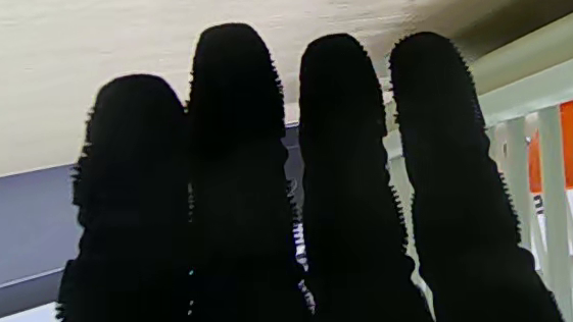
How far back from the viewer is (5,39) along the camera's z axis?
0.656 feet

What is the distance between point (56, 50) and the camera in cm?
22.1

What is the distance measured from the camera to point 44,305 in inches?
20.34

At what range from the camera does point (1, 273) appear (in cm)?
50.9

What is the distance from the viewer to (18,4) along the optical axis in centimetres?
17.6

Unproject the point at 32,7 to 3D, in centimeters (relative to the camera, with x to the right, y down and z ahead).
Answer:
(-8.0, -4.9, 18.0)

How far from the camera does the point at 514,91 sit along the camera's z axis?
0.23 meters

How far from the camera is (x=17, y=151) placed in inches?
14.39

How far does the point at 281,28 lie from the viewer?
24.8 cm

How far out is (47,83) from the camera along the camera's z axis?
0.25 m

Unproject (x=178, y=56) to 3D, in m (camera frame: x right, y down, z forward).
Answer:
(-0.048, -0.048, 0.256)

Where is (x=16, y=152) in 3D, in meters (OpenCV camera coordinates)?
(-0.169, -0.007, 0.372)
